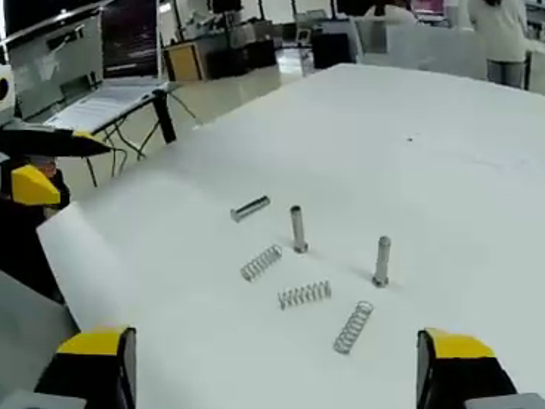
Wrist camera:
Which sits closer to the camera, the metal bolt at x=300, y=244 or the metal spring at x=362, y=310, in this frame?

metal spring

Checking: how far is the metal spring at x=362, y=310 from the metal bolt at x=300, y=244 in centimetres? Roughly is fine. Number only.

11

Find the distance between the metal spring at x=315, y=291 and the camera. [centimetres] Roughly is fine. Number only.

30

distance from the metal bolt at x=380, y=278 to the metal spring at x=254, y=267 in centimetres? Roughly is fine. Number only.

14

